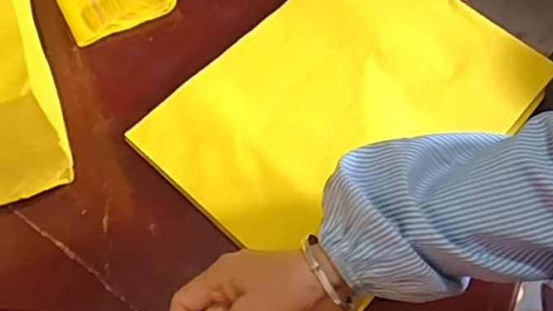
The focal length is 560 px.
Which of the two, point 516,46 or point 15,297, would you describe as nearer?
point 15,297

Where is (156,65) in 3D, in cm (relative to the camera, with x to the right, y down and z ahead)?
(-12.8, -10.1, 62.9)

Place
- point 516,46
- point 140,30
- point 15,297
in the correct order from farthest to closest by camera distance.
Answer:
point 140,30 > point 516,46 > point 15,297

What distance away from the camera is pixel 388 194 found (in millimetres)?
379

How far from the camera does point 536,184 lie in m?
0.348

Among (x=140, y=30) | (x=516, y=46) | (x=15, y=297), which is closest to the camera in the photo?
(x=15, y=297)

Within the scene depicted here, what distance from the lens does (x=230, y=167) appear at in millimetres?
521

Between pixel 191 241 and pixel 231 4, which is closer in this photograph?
pixel 191 241

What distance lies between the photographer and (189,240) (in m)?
0.510

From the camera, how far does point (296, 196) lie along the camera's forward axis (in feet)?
1.662

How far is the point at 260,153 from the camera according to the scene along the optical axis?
52.9cm

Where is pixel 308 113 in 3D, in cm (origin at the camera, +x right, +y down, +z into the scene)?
(3.4, -4.3, 55.7)

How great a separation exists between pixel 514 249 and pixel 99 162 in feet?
1.263

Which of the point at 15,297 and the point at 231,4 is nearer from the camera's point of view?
the point at 15,297

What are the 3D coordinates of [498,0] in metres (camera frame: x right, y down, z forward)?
(0.553, -0.386, 1.310)

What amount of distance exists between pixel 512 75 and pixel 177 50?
36.9 cm

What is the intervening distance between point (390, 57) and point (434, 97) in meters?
0.062

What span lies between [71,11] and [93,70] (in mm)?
76

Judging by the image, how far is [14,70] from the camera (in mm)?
442

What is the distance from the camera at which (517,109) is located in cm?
53.3

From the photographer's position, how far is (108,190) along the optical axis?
542 millimetres

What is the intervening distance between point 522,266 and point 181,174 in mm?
303

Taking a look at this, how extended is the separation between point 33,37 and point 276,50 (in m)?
0.238
